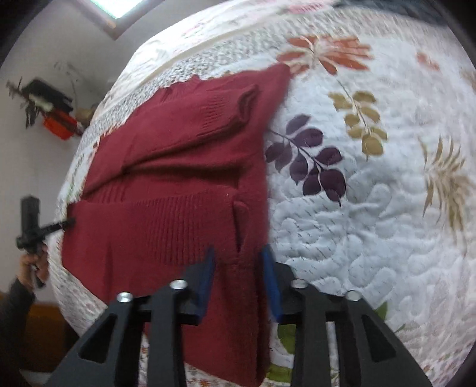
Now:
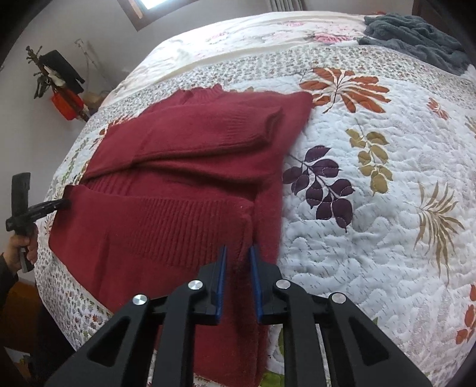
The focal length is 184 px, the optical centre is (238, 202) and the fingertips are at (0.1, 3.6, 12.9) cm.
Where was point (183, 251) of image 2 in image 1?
[173, 248]
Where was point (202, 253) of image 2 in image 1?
[190, 248]
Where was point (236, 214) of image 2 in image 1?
[218, 203]
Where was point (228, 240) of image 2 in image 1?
[213, 231]
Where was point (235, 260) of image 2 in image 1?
[223, 252]
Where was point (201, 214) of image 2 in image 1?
[185, 208]
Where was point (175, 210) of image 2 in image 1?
[163, 208]
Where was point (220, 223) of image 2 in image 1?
[204, 214]
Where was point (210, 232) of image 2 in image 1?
[195, 225]
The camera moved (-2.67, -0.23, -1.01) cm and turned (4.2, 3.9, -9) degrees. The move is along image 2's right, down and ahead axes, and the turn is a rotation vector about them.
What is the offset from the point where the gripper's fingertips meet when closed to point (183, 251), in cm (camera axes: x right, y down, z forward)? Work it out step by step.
Match in image 1: (173, 248)
Lens distortion: small
With the camera's turn undone = (173, 248) rotated by (-4.2, -3.9, 9) degrees = (149, 252)
Shift in x = 149 - 183 = -34 px
Pixels from centre = 149 - 238 = -89 px
Depth = (focal length × move right - pixels from centre × move ahead) / shift = (184 × (-2.67) - (-89) × (-1.01)) / (-34) = (-491.28 - 89.89) / (-34) = -581.17 / (-34) = 17.1 cm
Right of the camera ≈ -5.4 cm
Down from the camera ≈ 4.8 cm
Offset = (right, down, depth) - fingertips = (-5.4, 4.8, 17.1) - (0.1, 3.6, 12.9) = (-5.5, 1.2, 4.2) cm
If I closed now, would that point be between the fingertips? no
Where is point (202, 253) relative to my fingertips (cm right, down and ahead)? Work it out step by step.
Match in image 1: (190, 248)
Lens distortion: small
With the camera's turn undone = (190, 248) rotated by (-4.2, -3.9, 9) degrees = (167, 254)
Shift in x = 167 - 202 = -35 px
Pixels from centre = 167 - 238 = -71 px
Depth = (focal length × move right - pixels from centre × move ahead) / shift = (184 × (-2.67) - (-71) × (-1.01)) / (-35) = (-491.28 - 71.71) / (-35) = -562.99 / (-35) = 16.1 cm
Right of the camera ≈ -3.3 cm
Down from the camera ≈ 4.6 cm
Offset = (right, down, depth) - fingertips = (-3.3, 4.6, 16.1) - (0.1, 3.6, 12.9) = (-3.4, 1.0, 3.2) cm
If I closed now, would that point be between the fingertips? no
